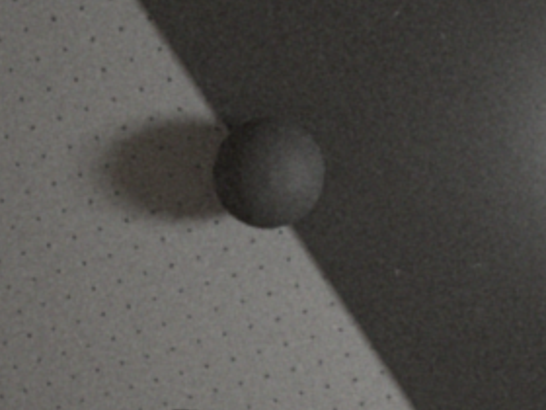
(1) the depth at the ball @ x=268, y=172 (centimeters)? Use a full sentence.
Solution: The ball @ x=268, y=172 appears at a camera distance of 32 cm.
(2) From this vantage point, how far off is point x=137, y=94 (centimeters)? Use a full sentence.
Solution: Seen from the camera, point x=137, y=94 lies at a depth of 39 cm.
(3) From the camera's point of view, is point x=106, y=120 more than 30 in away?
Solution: No.
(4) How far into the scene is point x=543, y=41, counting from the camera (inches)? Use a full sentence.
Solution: The camera sees point x=543, y=41 at a depth of 15 in.
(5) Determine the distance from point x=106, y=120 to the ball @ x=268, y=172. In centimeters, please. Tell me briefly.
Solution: Straight-line distance, point x=106, y=120 to the ball @ x=268, y=172: 14 cm.
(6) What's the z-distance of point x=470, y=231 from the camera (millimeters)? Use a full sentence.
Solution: The camera is separated from point x=470, y=231 by 406 mm.
